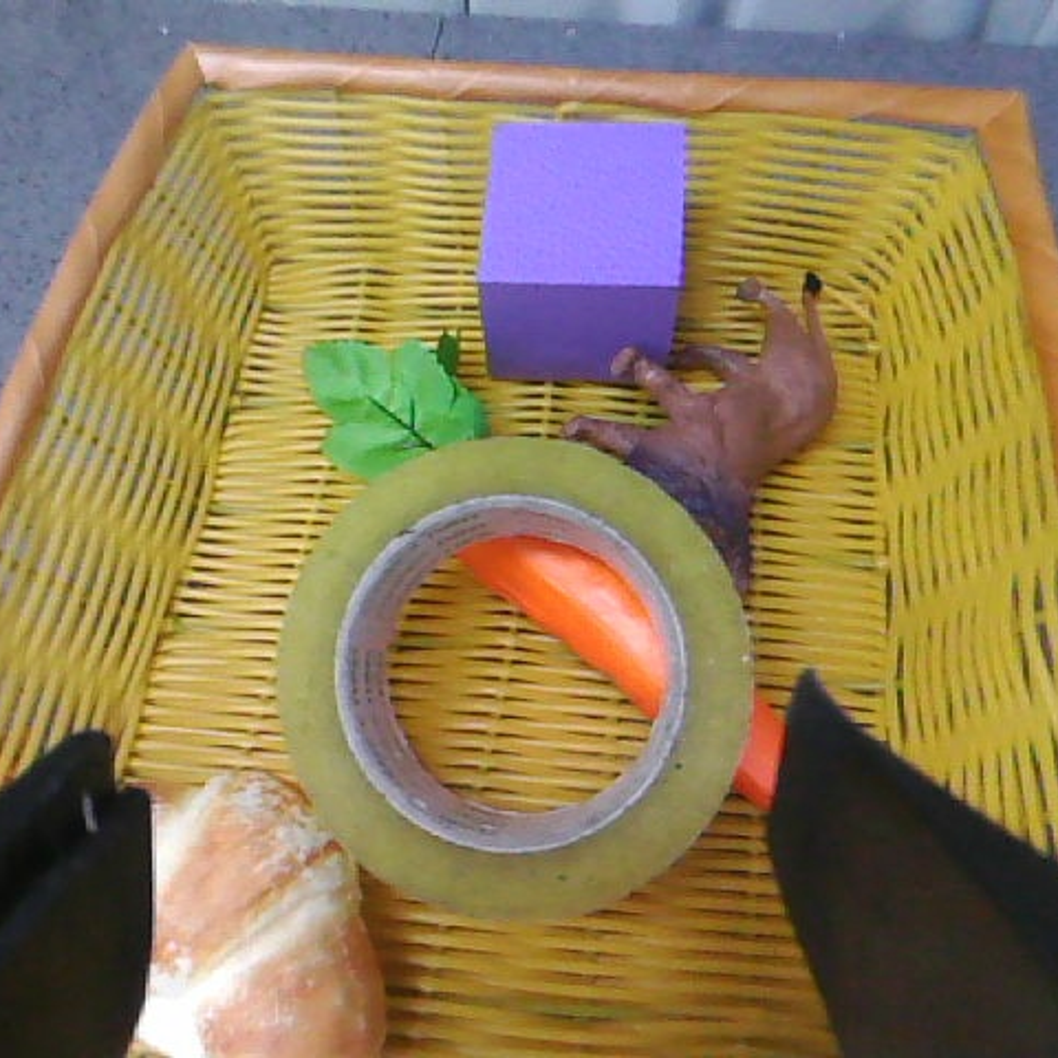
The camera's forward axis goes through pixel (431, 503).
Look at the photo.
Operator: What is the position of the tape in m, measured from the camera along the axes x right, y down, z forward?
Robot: (0.012, 0.080, 0.243)
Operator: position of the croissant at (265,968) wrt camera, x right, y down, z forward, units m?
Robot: (-0.036, 0.101, 0.237)
